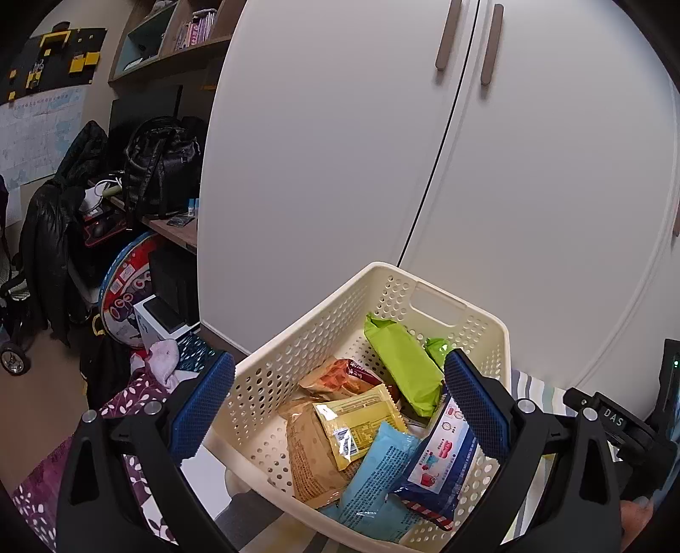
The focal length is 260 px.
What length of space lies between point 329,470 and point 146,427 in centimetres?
15.0

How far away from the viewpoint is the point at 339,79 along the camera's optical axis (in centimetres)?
30.5

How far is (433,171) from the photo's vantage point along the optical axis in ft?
1.031

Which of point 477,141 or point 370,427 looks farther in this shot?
point 477,141

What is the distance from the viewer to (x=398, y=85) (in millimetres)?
280

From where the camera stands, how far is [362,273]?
0.961 ft

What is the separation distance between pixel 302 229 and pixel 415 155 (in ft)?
0.710

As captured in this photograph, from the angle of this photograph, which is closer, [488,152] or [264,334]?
[488,152]

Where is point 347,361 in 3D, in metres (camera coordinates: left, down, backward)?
(-0.011, 0.083, -0.256)

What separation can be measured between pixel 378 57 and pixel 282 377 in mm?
415

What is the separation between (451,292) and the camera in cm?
36.7

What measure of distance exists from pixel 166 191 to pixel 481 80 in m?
0.804

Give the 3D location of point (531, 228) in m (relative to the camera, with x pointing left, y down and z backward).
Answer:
(-0.268, -0.070, -0.283)

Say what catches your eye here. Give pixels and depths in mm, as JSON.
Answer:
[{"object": "dark blue pack", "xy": [442, 464], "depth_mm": 129}, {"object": "black bag", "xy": [162, 170], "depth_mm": 600}, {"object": "cream perforated basket", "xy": [298, 353], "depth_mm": 208}, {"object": "light blue pack", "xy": [378, 477], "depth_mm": 142}, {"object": "green pack", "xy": [402, 362], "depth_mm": 242}, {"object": "yellow pack", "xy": [361, 421], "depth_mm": 175}]

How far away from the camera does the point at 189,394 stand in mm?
72

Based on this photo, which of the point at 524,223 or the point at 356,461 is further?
the point at 524,223

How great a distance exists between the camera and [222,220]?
498mm

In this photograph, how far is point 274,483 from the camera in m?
0.164
